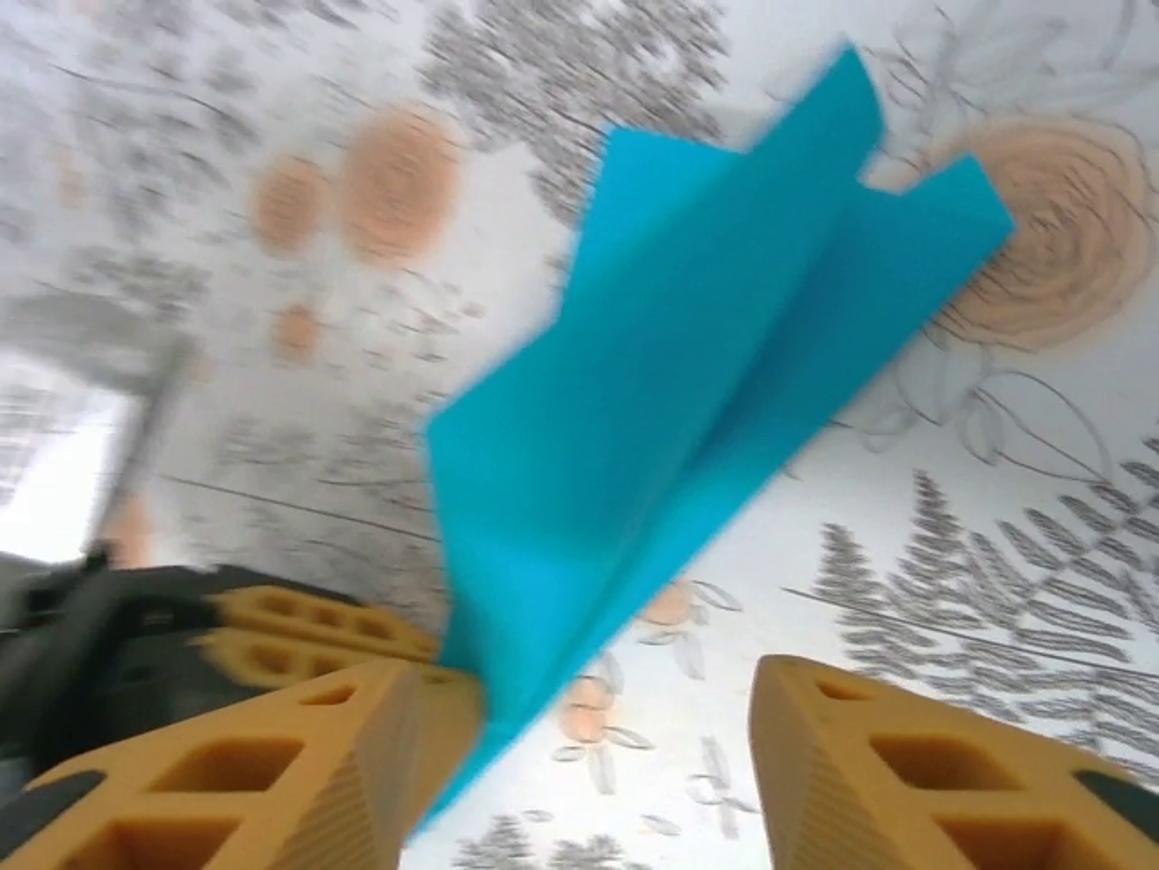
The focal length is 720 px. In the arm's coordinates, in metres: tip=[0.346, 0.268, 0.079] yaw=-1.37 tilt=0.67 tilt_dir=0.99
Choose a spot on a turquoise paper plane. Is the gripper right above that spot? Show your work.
Turquoise paper plane: at (750, 285)
Where the gripper would land: (737, 593)
Gap right in the image ~ 0.006 m
Gap up in the image ~ 0.063 m
Image right, in the arm's axes = (cos(yaw), sin(yaw)) = (cos(-1.37), sin(-1.37)) = (0.199, -0.980)
Image up, in the arm's axes = (-sin(yaw), cos(yaw)) = (0.980, 0.199)
Move = gap right * image right + gap up * image up = 0.006 * (0.199, -0.980) + 0.063 * (0.980, 0.199) = (0.063, 0.007) m
Target = tip + move = (0.346, 0.268) + (0.063, 0.007) = (0.409, 0.275) m
Length of the move = sqrt(0.063**2 + 0.007**2) = 0.063 m
Lined up (within 0.02 m)? 0.063 >= 0.02, so no
